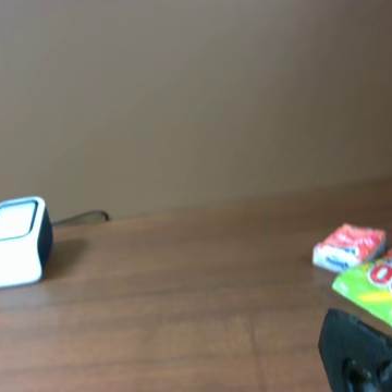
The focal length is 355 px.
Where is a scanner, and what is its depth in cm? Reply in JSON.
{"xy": [14, 240], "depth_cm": 49.6}
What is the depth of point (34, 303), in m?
0.458
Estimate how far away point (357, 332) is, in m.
0.078
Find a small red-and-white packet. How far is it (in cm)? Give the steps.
Position in the image: (351, 245)
Edge pixels: (312, 259), (384, 232)
Apparent size = √((384 − 312)² + (259 − 232)²) = 77 px
Physical size ≈ 8.8 cm
Distance = focal length × physical size / apparent size = 355 × 8.8 / 77 = 40.6 cm
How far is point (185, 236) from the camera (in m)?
0.552
